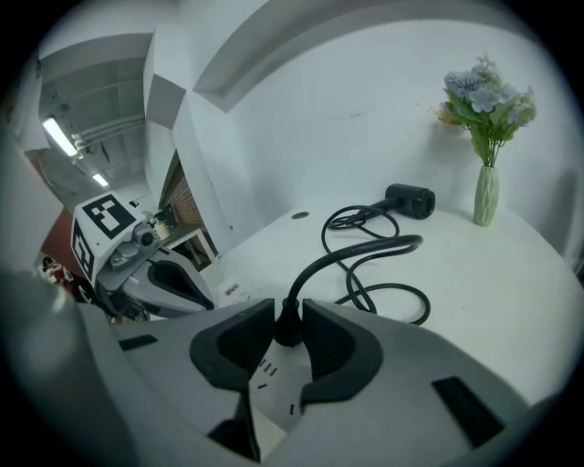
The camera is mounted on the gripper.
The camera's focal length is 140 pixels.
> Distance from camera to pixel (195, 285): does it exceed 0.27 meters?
Nope.
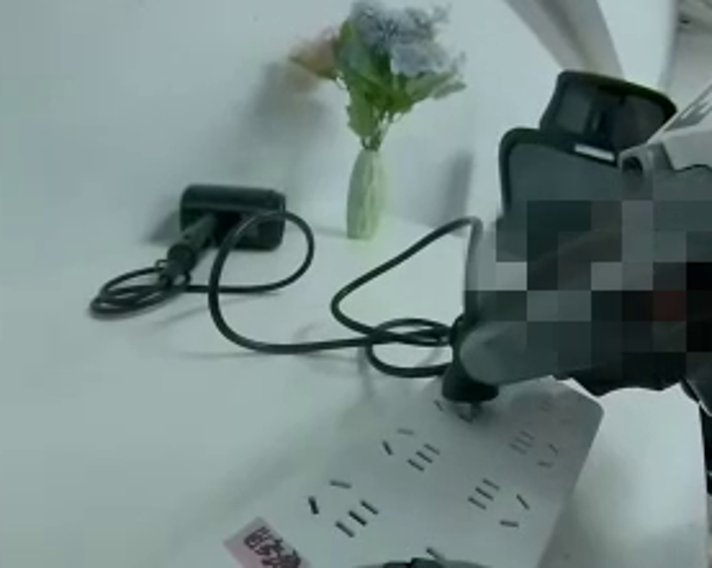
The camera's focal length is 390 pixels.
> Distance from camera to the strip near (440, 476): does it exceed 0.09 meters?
Yep.
